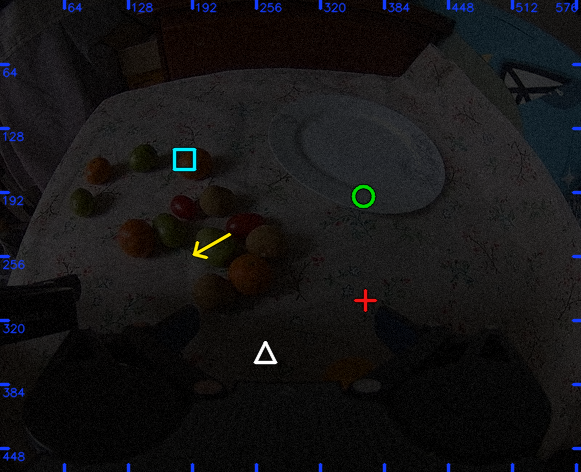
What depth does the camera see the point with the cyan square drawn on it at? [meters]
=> 0.235
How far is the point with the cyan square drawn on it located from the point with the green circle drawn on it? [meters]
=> 0.171
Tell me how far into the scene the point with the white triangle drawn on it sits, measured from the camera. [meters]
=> 0.170
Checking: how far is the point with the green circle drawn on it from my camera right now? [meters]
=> 0.237
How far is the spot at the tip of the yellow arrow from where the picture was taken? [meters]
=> 0.209
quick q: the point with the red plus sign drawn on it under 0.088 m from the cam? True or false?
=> false
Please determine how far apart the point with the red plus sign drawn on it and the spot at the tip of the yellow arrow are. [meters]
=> 0.138
